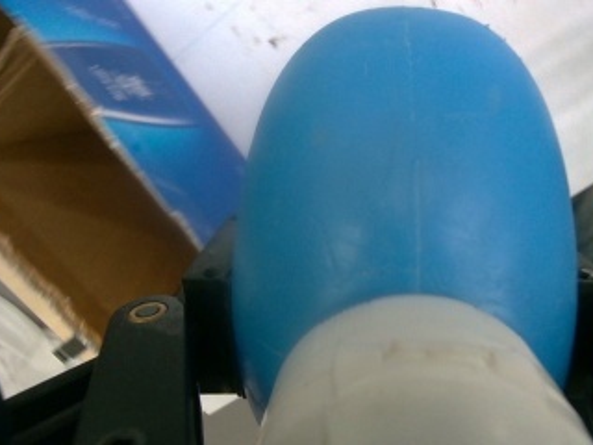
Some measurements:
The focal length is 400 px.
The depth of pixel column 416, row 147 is 3 in.
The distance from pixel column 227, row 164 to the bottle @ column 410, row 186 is 10 in.
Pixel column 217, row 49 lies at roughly 13 in from the camera.
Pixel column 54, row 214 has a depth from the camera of 11 in.
